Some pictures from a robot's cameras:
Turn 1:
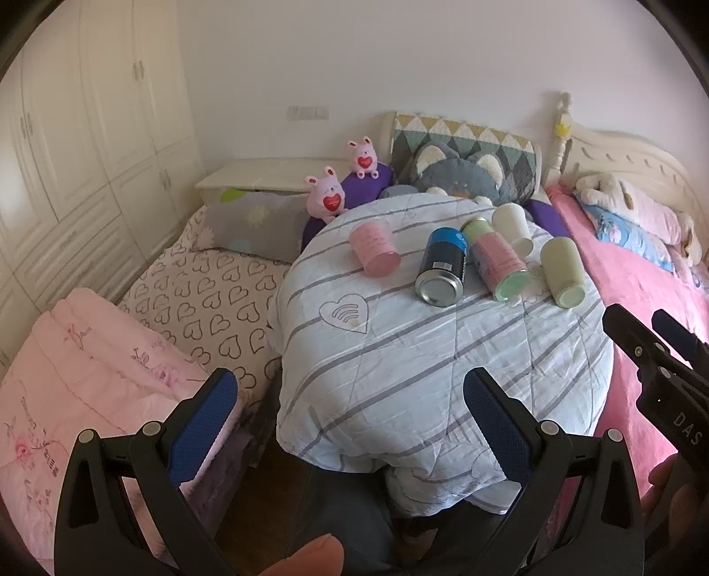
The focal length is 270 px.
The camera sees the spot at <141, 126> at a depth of one hundred eight centimetres.
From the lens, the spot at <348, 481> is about thirty-six centimetres away.
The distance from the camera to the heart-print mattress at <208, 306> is ninety-four centimetres.
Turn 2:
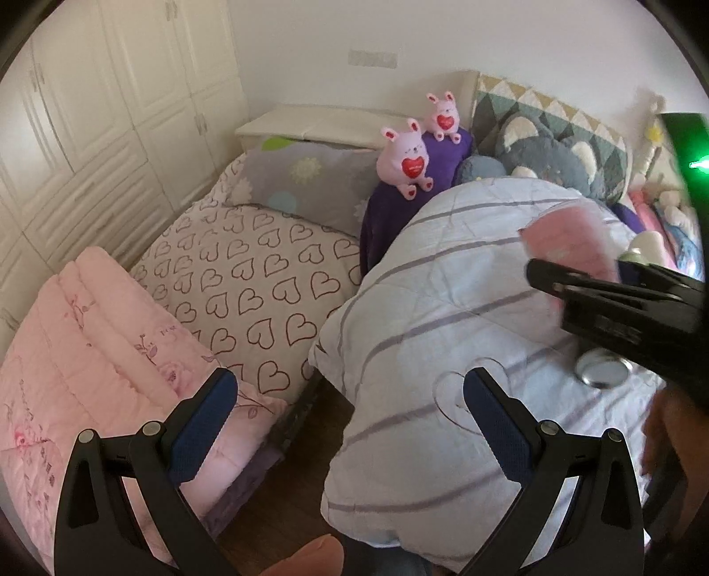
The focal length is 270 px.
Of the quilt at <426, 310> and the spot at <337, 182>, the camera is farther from the spot at <337, 182>.
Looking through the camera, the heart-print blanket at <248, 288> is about seventy-eight centimetres away.
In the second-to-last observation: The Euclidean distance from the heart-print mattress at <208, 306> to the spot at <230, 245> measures thirty-three centimetres.
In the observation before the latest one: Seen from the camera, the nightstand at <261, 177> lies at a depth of one hundred thirty-five centimetres.
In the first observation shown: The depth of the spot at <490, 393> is nine centimetres.
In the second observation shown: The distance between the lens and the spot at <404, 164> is fifty-one centimetres.
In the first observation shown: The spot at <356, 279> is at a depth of thirty-nine centimetres.
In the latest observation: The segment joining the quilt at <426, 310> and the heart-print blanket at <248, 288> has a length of sixty-seven centimetres.
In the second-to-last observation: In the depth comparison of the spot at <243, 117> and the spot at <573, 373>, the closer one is the spot at <573, 373>.
